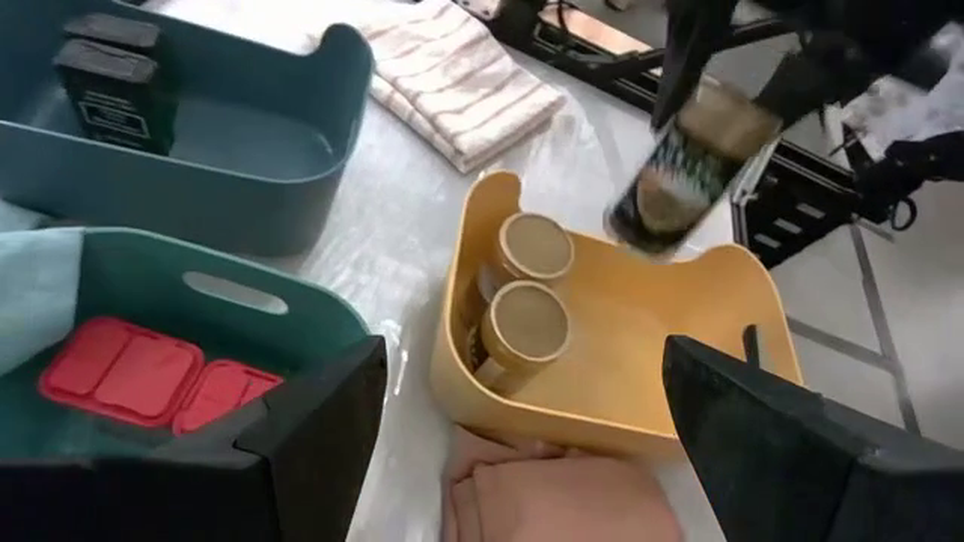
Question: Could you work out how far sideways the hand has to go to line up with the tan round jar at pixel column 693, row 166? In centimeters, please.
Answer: right: 11.2 centimeters

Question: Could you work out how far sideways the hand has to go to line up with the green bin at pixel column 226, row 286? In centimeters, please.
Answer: left: 16.8 centimeters

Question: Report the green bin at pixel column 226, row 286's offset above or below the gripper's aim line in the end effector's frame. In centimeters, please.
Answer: down: 5.2 centimeters

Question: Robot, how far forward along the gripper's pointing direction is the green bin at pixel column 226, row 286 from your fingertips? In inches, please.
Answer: 7.0 inches

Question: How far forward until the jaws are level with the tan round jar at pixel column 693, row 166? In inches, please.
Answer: 7.7 inches

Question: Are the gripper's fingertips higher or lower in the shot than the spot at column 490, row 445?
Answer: higher

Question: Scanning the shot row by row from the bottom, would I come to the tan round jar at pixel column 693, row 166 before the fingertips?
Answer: no

